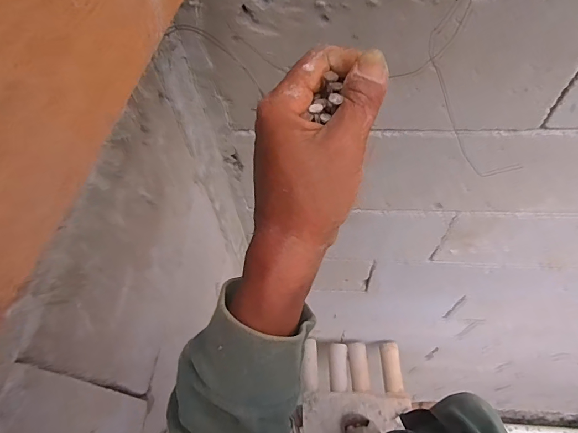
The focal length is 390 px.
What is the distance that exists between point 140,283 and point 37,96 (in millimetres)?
249

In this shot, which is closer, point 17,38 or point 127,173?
point 17,38

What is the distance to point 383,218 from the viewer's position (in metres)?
0.721

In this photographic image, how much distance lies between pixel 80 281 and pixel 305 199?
16.7 centimetres

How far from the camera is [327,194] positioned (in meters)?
0.199

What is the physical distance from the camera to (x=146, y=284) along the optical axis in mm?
366

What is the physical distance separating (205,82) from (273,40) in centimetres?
10.3

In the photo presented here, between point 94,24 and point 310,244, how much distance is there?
0.442 feet

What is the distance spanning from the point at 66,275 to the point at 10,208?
0.458ft

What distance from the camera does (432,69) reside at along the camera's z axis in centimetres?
42.7

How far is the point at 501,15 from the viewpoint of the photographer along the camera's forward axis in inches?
14.79

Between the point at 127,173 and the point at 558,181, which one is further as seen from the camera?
the point at 558,181

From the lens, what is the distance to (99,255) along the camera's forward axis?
0.282 m

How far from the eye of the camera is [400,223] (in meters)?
0.730

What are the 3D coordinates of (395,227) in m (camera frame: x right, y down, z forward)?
(0.201, 0.021, 0.744)

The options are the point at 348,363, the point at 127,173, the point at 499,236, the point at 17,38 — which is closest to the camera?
the point at 17,38

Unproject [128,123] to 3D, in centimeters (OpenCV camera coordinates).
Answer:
(-13.1, -7.6, 32.2)

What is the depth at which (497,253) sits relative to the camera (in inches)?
31.39

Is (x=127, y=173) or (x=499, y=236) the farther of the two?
(x=499, y=236)

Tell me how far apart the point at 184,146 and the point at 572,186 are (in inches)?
23.00

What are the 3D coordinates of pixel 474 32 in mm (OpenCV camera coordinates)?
(185, -183, 391)

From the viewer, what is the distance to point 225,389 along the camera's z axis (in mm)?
221

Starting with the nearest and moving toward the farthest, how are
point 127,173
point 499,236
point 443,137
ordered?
point 127,173, point 443,137, point 499,236
